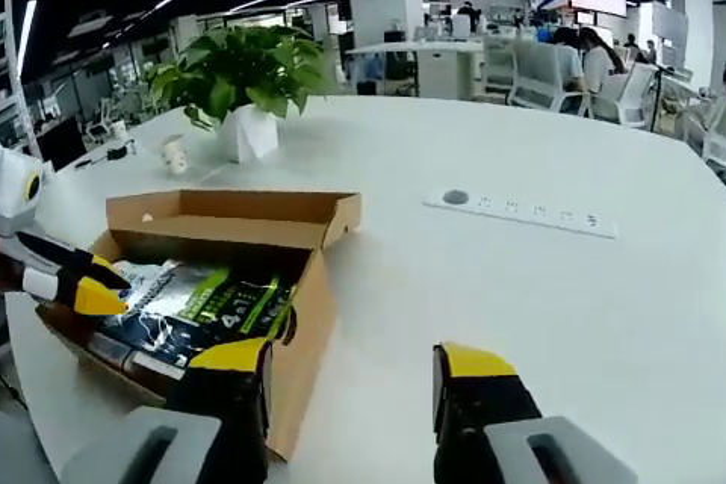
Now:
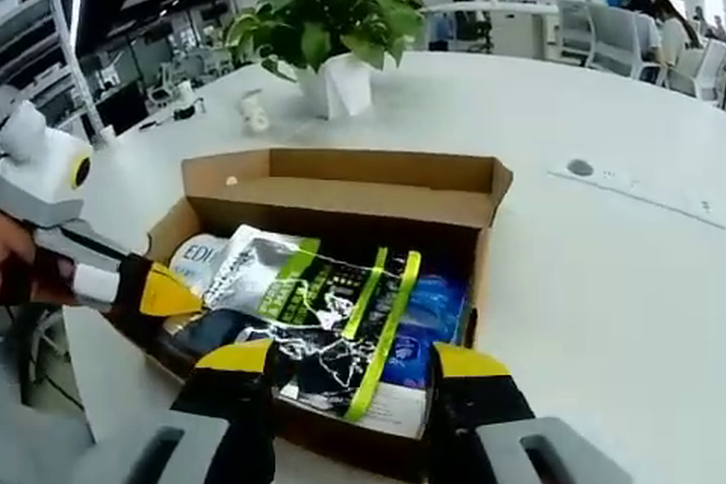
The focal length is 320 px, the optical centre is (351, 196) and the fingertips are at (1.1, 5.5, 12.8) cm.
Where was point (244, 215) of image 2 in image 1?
[156, 245]
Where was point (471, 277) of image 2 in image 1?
[295, 288]
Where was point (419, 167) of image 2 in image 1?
[290, 204]
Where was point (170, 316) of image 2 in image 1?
[99, 316]
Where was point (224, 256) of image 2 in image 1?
[139, 277]
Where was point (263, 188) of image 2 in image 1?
[172, 223]
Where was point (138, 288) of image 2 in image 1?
[73, 290]
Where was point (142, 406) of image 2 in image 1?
[78, 403]
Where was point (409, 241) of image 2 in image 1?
[278, 263]
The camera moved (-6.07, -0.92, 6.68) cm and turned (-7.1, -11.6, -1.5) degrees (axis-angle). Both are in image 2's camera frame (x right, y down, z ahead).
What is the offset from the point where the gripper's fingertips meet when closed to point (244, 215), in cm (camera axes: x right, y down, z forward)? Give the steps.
In image 1: (156, 245)
Lens distortion: too large to triangulate
Depth by eye ~ 27.9 cm
Right of the camera ~ -9.7 cm
Down from the camera ~ 1.7 cm
From the fingertips = (right, down, depth) - fingertips = (-9.7, 1.7, 27.9) - (1.1, 5.5, 12.8) = (-10.8, -3.8, 15.1) cm
Would the fingertips close on that exact spot? no
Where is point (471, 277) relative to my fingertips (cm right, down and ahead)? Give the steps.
In image 1: (295, 288)
Lens distortion: too large to triangulate
Depth by eye ~ 18.1 cm
Right of the camera ~ 7.3 cm
Down from the camera ~ 4.9 cm
From the fingertips = (right, down, depth) - fingertips = (7.3, 4.9, 18.1) - (1.1, 5.5, 12.8) = (6.2, -0.6, 5.3) cm
Would the fingertips close on that exact spot? no
